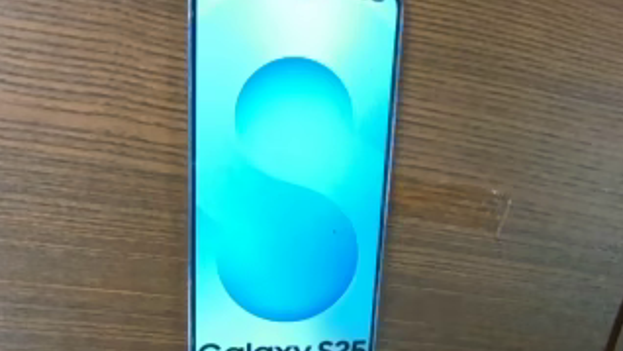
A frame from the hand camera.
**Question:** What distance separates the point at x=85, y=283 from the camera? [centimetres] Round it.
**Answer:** Around 23 cm.

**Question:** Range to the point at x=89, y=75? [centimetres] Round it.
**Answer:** Approximately 21 cm.

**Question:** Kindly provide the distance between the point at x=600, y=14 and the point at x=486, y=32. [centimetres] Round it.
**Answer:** 5 cm

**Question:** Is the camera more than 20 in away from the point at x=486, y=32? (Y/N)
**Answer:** N

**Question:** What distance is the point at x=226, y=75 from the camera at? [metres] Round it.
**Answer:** Estimated at 0.21 m.

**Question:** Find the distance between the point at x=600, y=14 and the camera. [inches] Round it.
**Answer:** Depth: 9 in.

